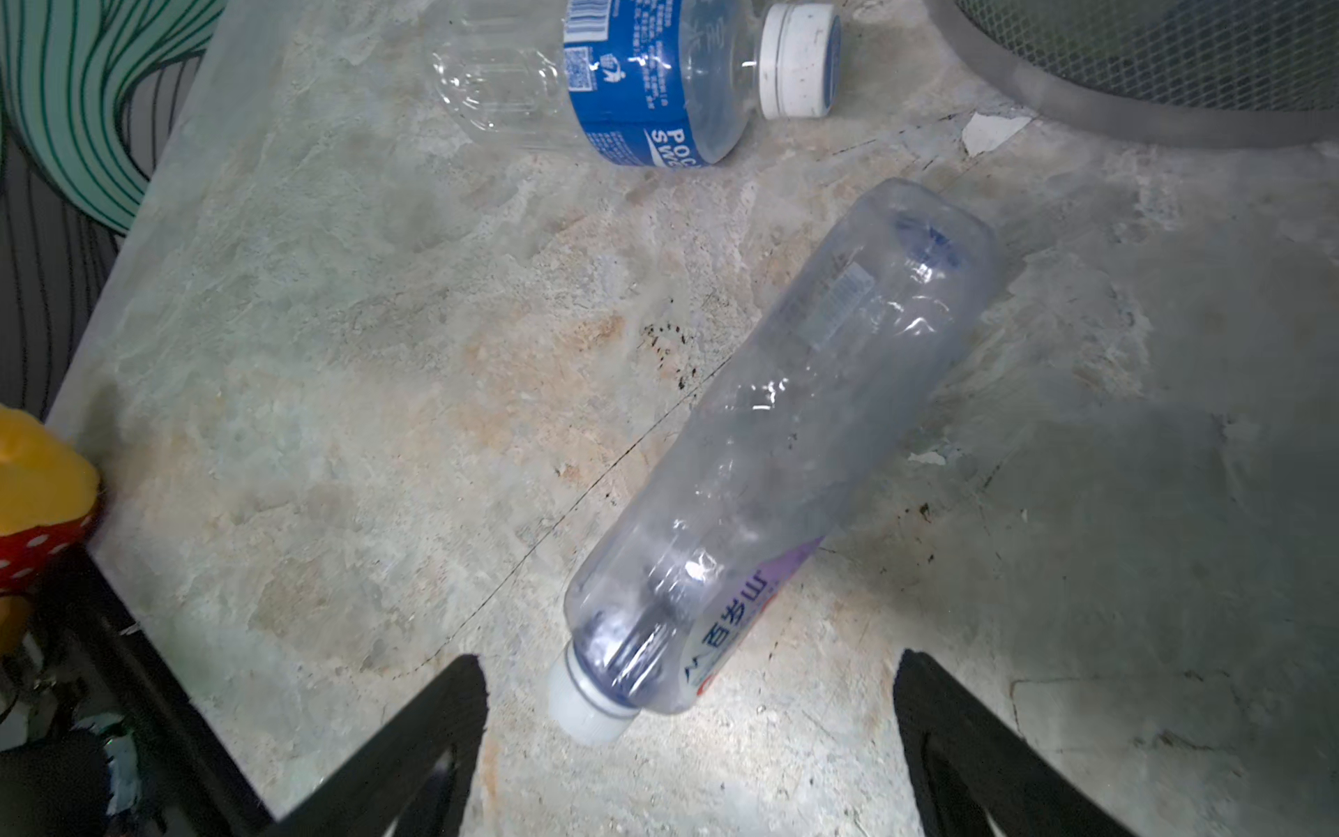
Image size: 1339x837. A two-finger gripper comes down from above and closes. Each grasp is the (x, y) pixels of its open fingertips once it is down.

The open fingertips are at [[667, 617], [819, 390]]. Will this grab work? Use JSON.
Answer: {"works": false, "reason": "too_narrow"}

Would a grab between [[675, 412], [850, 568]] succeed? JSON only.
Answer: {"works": true}

